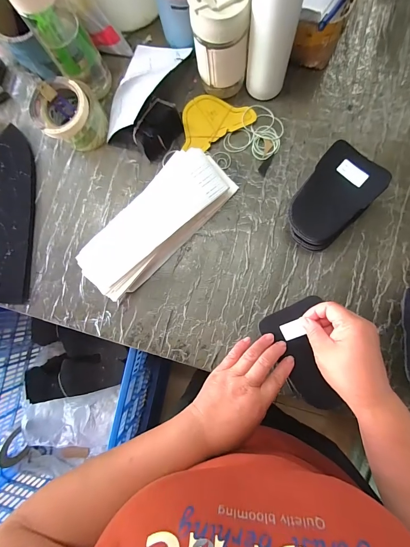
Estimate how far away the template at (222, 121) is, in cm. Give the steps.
Endpoints: (183, 149), (252, 108)
True size ≈ 14.4 cm
Apparent size = sqrt((252 - 183)^2 + (149 - 108)^2) = 80 px
Focal length ≈ 280 px
Distance from the camera = focal length * true size / apparent size = 280 * 14.4 / 80 = 50.4 cm
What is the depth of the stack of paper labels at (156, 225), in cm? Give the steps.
Endpoints: (215, 162), (93, 284)
True size ≈ 29.4 cm
Apparent size = sqrt((215 - 93)^2 + (284 - 162)^2) = 173 px
Distance from the camera = focal length * true size / apparent size = 280 * 29.4 / 173 = 47.6 cm
